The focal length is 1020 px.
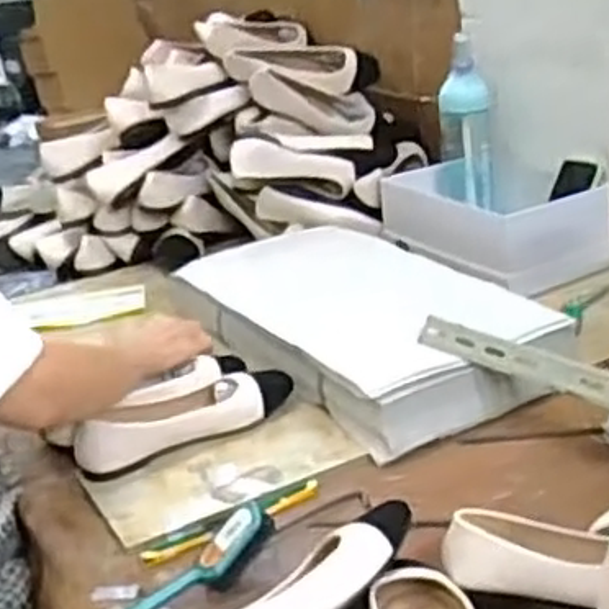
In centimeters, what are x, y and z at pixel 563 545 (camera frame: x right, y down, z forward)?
(19.5, 18.2, 73.9)

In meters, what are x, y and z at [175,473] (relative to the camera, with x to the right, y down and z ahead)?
(-0.129, 0.172, 1.036)

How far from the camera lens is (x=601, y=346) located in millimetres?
1212

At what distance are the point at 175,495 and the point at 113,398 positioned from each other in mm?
145

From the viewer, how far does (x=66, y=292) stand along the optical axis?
1695mm

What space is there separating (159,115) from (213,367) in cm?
59.7

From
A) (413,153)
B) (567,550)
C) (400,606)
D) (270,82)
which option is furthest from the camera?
(413,153)

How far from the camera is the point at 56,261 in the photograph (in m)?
1.728

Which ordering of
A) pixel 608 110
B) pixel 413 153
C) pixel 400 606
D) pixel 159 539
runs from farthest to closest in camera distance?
pixel 413 153 → pixel 608 110 → pixel 159 539 → pixel 400 606

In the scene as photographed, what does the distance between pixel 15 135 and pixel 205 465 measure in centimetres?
195.0

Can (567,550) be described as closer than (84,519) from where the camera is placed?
Yes

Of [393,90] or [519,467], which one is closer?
[519,467]

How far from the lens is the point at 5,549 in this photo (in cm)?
99.9

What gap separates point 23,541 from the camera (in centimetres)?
102.6

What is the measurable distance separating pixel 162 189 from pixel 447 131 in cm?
45.6

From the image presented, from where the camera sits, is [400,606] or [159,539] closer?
[400,606]

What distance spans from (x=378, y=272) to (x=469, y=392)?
1.161 feet

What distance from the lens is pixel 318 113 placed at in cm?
166.9

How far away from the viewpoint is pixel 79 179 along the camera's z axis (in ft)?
5.488

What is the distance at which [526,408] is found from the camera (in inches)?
42.36

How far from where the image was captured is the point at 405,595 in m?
0.817

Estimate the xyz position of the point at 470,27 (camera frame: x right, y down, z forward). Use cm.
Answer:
(26.1, -43.3, 160.2)

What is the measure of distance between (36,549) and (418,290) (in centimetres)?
56.6
